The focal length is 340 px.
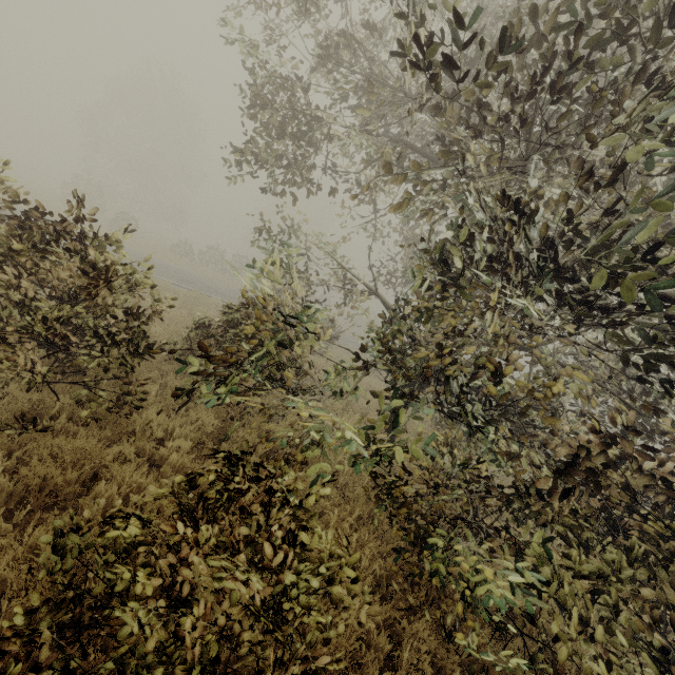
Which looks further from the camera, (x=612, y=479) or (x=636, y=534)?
(x=636, y=534)

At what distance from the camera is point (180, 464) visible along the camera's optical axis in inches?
197

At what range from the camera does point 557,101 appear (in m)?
2.62

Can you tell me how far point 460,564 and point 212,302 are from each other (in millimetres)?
15236

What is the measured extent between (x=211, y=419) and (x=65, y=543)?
410 centimetres

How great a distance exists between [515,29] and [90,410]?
6588 millimetres

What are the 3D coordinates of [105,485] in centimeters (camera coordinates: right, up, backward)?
(-275, -176, -401)

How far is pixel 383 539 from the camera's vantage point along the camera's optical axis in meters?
5.76

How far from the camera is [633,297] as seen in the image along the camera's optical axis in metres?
2.15

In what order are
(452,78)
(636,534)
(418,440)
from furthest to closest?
(636,534) → (418,440) → (452,78)

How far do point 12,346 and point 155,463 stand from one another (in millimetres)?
2588

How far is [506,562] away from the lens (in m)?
2.99

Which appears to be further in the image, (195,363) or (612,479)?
(195,363)

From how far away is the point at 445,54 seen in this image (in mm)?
2414

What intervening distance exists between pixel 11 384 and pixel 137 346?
194cm

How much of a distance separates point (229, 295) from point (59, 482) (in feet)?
64.2

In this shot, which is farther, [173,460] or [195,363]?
[173,460]

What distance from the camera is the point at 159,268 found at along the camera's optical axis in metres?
19.8

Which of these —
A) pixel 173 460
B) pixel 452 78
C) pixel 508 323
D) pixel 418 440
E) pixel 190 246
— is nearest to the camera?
pixel 452 78

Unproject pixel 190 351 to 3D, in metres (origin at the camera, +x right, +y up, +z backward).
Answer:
(-3.50, -0.34, -8.02)
